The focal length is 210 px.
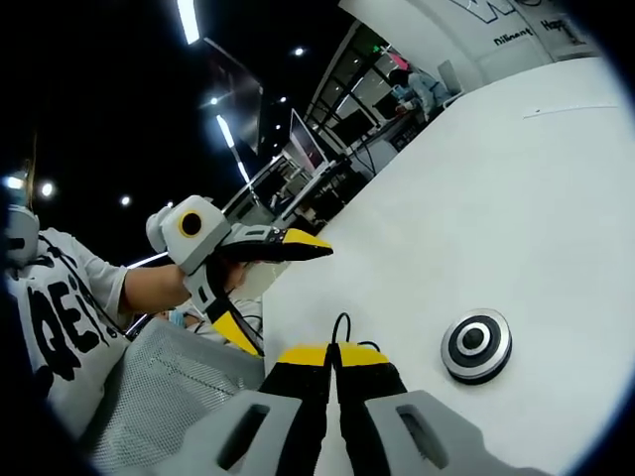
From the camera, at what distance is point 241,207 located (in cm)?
462.7

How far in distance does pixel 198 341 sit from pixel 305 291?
7.89 inches

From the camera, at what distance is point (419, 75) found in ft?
4.371

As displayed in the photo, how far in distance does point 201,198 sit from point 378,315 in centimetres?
21.3

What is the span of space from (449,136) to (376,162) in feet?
5.874

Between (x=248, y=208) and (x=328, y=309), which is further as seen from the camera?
(x=248, y=208)

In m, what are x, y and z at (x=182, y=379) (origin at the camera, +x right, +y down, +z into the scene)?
(-0.178, 0.166, 0.169)

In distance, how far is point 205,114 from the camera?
228.8 cm

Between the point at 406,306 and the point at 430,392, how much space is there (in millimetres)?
83

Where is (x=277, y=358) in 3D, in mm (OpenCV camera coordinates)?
(-68, 156, 250)

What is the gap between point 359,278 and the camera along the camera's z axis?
0.261 metres

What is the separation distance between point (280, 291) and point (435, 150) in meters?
0.479

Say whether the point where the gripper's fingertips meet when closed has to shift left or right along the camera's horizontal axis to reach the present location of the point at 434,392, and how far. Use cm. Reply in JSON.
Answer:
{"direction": "right", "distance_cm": 6.0}

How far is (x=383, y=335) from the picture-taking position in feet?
0.530

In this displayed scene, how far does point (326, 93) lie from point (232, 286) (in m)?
4.659

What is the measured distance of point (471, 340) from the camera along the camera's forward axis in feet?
0.273

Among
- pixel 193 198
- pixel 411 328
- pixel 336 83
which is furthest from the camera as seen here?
pixel 336 83

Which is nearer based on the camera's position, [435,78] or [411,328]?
[411,328]

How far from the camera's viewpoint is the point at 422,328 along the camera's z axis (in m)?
0.138

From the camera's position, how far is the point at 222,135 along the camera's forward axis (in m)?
2.923

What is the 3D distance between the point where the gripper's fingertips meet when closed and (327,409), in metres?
0.075

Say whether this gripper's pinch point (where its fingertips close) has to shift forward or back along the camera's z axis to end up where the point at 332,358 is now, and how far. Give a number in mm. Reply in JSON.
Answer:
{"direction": "back", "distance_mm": 32}

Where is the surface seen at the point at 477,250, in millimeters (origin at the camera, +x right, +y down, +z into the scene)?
(127, 6, 145)

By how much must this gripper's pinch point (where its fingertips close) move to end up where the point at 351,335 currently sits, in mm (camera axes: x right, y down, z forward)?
(20, 28, 64)

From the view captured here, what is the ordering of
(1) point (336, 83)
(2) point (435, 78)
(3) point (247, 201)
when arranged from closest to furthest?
(2) point (435, 78) → (1) point (336, 83) → (3) point (247, 201)

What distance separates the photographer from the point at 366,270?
0.262 m
